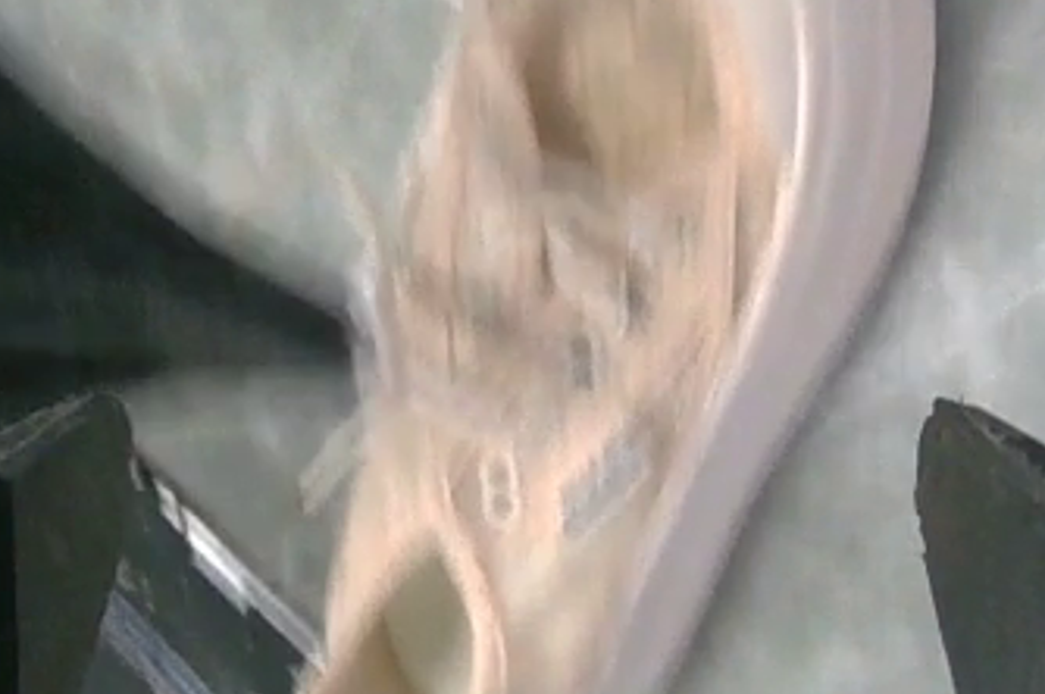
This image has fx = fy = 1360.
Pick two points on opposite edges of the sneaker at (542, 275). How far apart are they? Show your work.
True size ≈ 10.2 cm
Edges: (389, 224), (825, 371)
Size in pixels = sqrt((825 - 389)^2 + (371 - 224)^2) = 460 px
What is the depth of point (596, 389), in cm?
27.6
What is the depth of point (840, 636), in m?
0.32
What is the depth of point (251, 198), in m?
0.40
